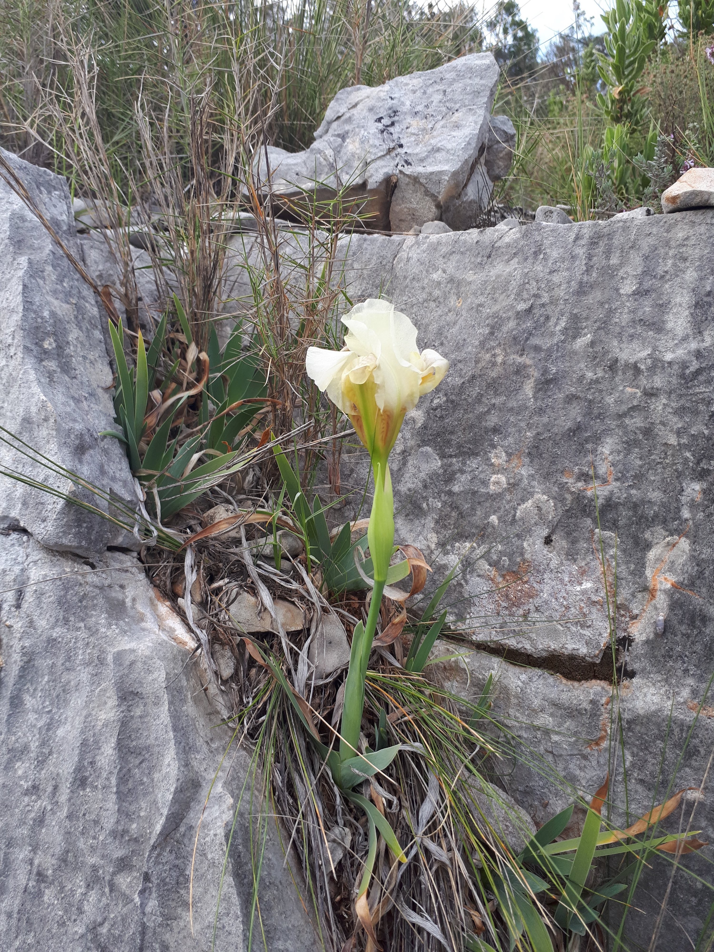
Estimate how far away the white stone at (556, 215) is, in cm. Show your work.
Edges: (534, 217), (573, 221)
Physical size ≈ 3.5 cm
Apparent size = √((573 − 534)² + (221 − 217)²) = 39 px
Focal length ≈ 730 px
Depth = focal length × physical size / apparent size = 730 × 3.5 / 39 = 65.5 cm
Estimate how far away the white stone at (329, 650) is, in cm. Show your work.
Edges: (328, 613), (328, 677)
Physical size ≈ 4.4 cm
Apparent size = 677 − 613 = 64 px
Depth = focal length × physical size / apparent size = 730 × 4.4 / 64 = 50.2 cm
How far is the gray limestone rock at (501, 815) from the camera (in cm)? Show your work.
Edges: (465, 782), (533, 836)
Physical size ≈ 5.5 cm
Apparent size = √((533 − 465)² + (836 − 782)²) = 87 px
Depth = focal length × physical size / apparent size = 730 × 5.5 / 87 = 46.1 cm
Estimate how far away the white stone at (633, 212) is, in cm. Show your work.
Edges: (611, 217), (654, 212)
Physical size ≈ 3.1 cm
Apparent size = √((654 − 611)² + (217 − 212)²) = 43 px
Depth = focal length × physical size / apparent size = 730 × 3.1 / 43 = 52.6 cm
